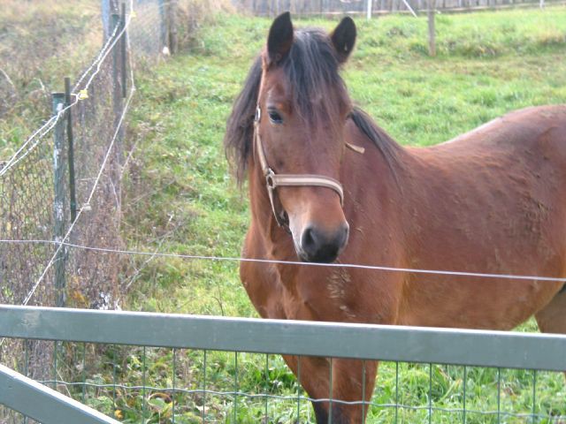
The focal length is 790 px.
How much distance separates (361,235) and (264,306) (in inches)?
23.7

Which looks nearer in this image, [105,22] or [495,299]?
[495,299]

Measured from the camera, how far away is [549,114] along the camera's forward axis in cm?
444

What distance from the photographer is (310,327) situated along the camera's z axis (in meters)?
1.87

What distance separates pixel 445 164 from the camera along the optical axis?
405cm

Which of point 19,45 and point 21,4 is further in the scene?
point 21,4

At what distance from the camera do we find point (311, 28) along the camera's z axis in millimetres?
3324

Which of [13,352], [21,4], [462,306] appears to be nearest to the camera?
[13,352]

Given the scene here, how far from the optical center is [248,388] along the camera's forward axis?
14.6 ft

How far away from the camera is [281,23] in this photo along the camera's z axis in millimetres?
3113

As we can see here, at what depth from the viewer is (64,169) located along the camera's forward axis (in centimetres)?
426

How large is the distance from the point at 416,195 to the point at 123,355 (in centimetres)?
192

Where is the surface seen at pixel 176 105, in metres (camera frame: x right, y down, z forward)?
(-1.31, -1.31, 9.68)

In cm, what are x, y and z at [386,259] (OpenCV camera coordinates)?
(46, 21, 346)

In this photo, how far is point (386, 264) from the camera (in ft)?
11.4

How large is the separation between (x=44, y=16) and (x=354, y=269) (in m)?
12.4

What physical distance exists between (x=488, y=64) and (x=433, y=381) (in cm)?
891

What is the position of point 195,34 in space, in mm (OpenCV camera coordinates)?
(-1506, -3082, 13602)

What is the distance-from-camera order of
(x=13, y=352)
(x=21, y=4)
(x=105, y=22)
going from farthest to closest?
(x=21, y=4)
(x=105, y=22)
(x=13, y=352)

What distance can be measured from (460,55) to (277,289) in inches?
411

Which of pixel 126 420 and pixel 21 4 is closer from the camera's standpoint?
pixel 126 420

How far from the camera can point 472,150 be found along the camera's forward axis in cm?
428

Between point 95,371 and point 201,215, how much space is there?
9.15 feet
